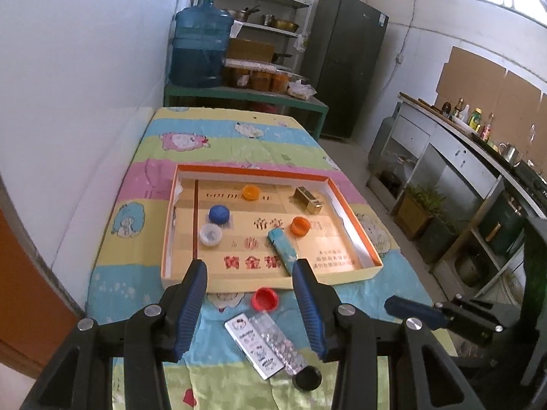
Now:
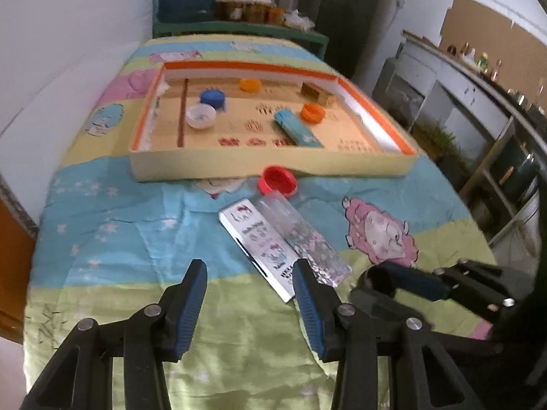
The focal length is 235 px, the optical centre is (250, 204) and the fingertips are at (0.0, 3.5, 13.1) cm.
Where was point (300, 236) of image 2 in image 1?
[275, 342]
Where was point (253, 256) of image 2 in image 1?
[245, 352]
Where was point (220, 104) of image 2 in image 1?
[225, 221]
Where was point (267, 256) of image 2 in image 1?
[254, 352]
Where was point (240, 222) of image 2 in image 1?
[238, 330]
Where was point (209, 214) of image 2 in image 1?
[217, 321]
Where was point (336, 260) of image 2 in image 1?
[297, 357]
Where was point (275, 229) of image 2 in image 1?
[261, 336]
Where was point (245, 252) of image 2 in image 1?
[240, 349]
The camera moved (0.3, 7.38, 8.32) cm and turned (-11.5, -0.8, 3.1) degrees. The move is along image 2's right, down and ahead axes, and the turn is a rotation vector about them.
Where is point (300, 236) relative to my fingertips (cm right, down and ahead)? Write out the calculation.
Same point in image 1: (275, 342)
Lens distortion: too large to triangulate
Estimated depth ≈ 15.1 cm
Right of the camera = (x - centre x) · depth / focal length = (300 - 250) · 15.1 / 235 = 3.2 cm
Down from the camera = (y - centre y) · depth / focal length = (236 - 204) · 15.1 / 235 = 2.1 cm
From the fingertips = (right, down, depth) - fingertips = (3.2, 2.1, 15.1) - (0.0, 3.5, 13.1) = (3.2, -1.4, 2.0) cm
Between the fingers? no
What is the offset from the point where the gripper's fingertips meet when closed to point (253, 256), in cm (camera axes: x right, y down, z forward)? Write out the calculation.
Same point in image 1: (245, 352)
Lens distortion: too large to triangulate
Estimated depth ≈ 14.7 cm
Right of the camera = (x - centre x) · depth / focal length = (253 - 250) · 14.7 / 235 = 0.2 cm
Down from the camera = (y - centre y) · depth / focal length = (256 - 204) · 14.7 / 235 = 3.3 cm
From the fingertips = (right, down, depth) - fingertips = (0.2, 3.3, 14.7) - (0.0, 3.5, 13.1) = (0.2, -0.2, 1.6) cm
Between the fingers? no
